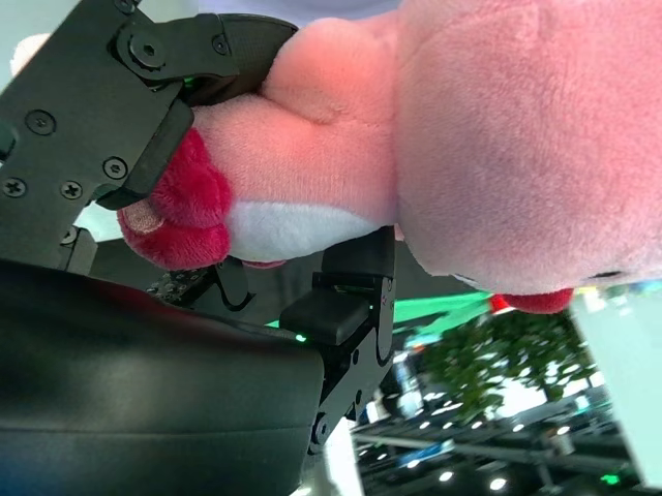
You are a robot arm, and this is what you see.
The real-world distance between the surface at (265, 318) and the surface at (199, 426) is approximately twenty-nine inches.
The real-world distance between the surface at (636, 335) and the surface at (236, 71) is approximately one hundred three inches.
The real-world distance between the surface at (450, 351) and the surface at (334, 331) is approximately one hundred forty-four inches.
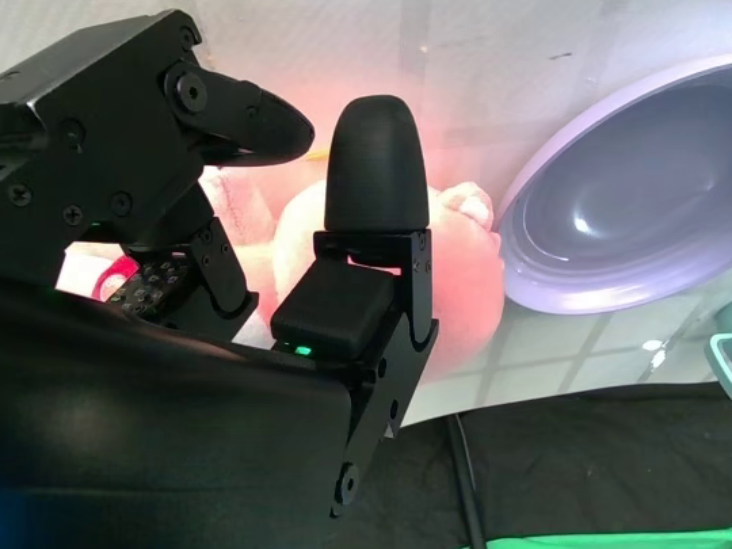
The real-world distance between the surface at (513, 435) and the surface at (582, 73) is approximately thirty inches.
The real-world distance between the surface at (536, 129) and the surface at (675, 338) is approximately thirteen inches.
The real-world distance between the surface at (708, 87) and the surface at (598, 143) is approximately two inches.
